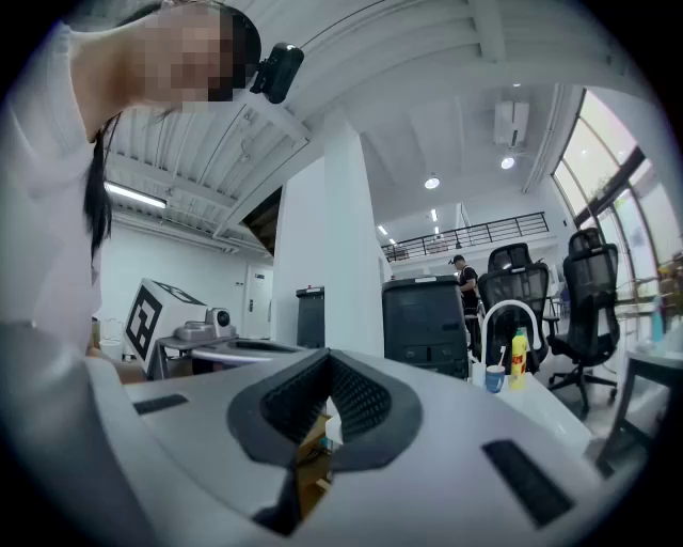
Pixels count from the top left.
- nearer to lens (the surface at (212, 328) / the surface at (264, 266)): The surface at (212, 328).
- more distant of the surface at (388, 249) / the surface at (264, 170): The surface at (388, 249).
- depth order the surface at (310, 227) vs the surface at (338, 222) - farther: The surface at (310, 227).
- camera-to-surface at (457, 180) distance: 14.0 feet.
- distance between the surface at (338, 222) and the surface at (310, 227): 3.4 feet.
- distance from the surface at (388, 249) to the surface at (264, 266): 14.5 feet.
